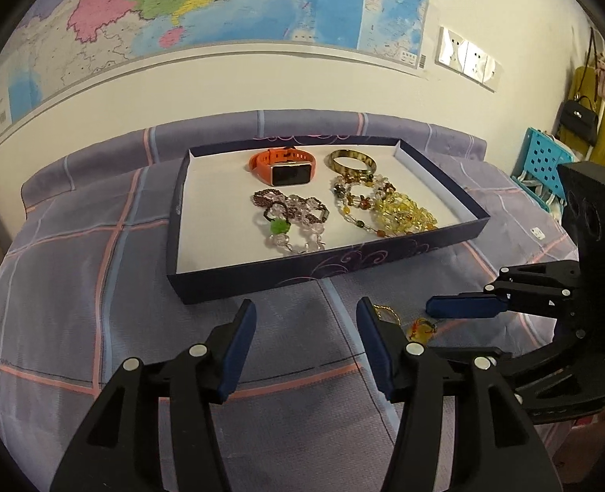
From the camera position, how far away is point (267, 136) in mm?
325

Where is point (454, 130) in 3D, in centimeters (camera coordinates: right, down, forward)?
(34.9, -26.5, 42.4)

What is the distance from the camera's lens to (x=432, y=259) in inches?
7.52

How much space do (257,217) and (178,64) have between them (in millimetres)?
261

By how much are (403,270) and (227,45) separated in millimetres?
350

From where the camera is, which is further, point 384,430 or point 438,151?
point 438,151

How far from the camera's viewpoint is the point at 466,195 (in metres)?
0.227

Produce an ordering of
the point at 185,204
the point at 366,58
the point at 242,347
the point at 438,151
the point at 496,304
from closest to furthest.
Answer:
the point at 242,347 → the point at 496,304 → the point at 185,204 → the point at 366,58 → the point at 438,151

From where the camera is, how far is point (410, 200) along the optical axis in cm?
23.1

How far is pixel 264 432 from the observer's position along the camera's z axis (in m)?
0.094

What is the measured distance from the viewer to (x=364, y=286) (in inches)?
6.58

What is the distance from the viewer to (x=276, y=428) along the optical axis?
9.7 centimetres

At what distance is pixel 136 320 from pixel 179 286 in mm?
45

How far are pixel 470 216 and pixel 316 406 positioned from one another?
0.249 m

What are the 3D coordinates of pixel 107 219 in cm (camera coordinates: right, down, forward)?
(-20.0, -2.7, 18.4)

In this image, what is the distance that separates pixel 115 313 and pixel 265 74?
1.116ft

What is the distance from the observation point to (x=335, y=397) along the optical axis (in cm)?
11.2

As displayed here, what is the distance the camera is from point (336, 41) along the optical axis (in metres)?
0.260

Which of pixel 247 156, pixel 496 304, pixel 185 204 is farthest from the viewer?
pixel 247 156

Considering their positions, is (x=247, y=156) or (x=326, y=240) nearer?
(x=326, y=240)

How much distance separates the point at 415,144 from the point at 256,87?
31.5 centimetres

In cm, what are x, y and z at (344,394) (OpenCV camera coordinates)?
(2.3, 8.2, 11.3)
